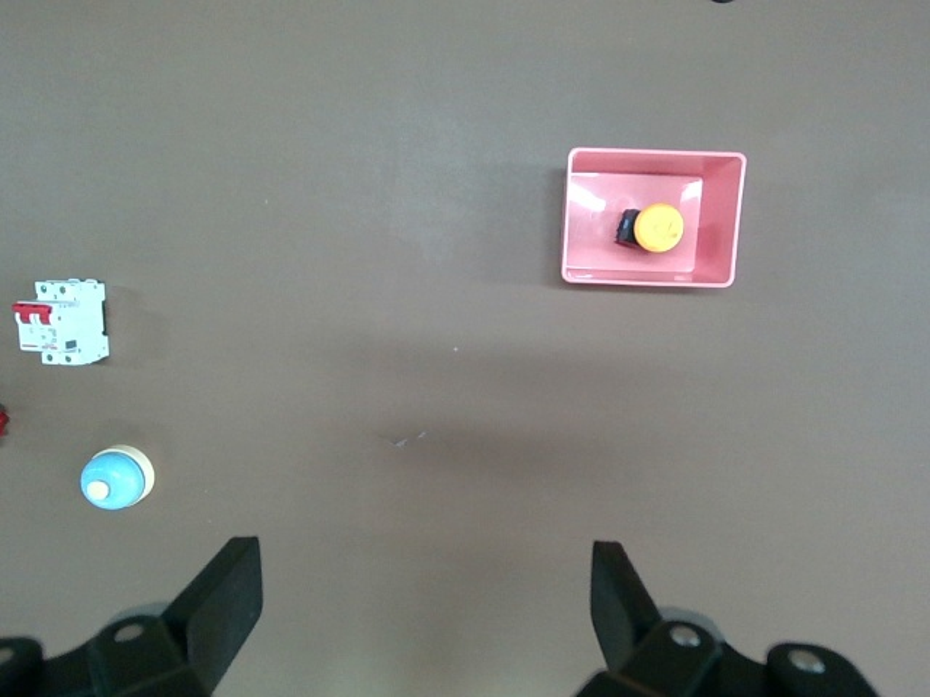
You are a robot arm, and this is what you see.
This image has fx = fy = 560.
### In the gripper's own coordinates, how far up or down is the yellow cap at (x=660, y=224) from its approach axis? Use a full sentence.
For the arm to point straight at the yellow cap at (x=660, y=224), its up/down shift in the tool frame is 12.7 centimetres up.

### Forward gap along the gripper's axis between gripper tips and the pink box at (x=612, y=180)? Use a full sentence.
The pink box at (x=612, y=180) lies ahead of the gripper tips, along the gripper axis, by 37.8 centimetres.

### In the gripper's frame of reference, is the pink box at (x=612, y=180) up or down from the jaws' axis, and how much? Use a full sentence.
The TCP, moving up or down in the end effector's frame to center on the pink box at (x=612, y=180), needs to go 17.5 centimetres up.

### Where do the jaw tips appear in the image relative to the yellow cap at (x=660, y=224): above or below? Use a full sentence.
The jaw tips appear below the yellow cap at (x=660, y=224) in the image.

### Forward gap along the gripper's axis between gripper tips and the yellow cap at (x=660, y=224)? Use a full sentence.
The yellow cap at (x=660, y=224) lies ahead of the gripper tips, along the gripper axis, by 30.0 centimetres.

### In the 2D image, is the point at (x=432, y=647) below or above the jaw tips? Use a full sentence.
The point at (x=432, y=647) appears below the jaw tips in the 2D image.

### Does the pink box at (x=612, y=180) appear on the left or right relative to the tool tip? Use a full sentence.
The pink box at (x=612, y=180) is positioned to the gripper's right.

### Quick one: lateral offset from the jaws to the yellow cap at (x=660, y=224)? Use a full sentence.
The TCP must translate sideways to align with the yellow cap at (x=660, y=224), by 16.7 centimetres to the right.

